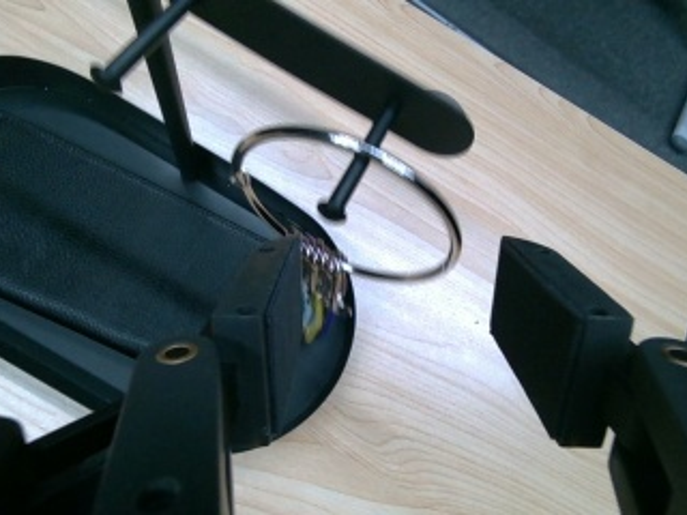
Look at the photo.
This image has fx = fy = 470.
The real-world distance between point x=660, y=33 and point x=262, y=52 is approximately 168 centimetres.
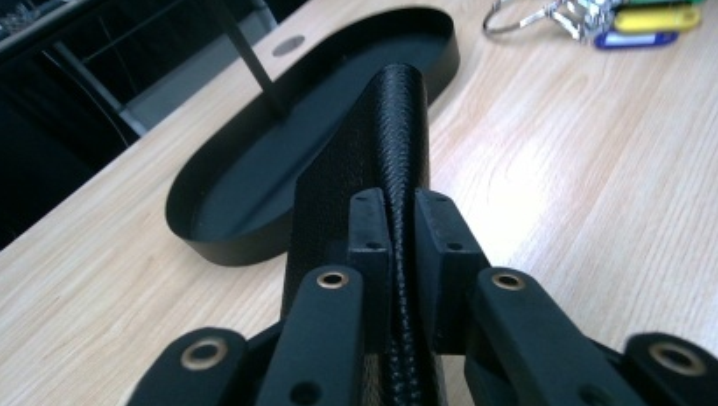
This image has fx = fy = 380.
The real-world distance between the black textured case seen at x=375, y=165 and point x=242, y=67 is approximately 45 centimetres.
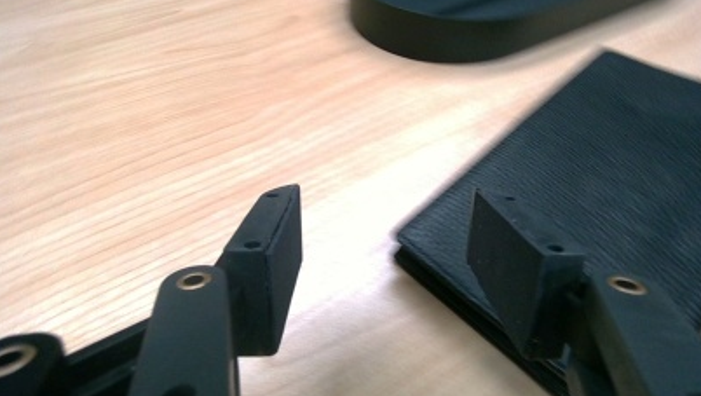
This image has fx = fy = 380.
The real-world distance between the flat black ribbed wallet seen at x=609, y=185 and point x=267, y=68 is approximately 20 centimetres.
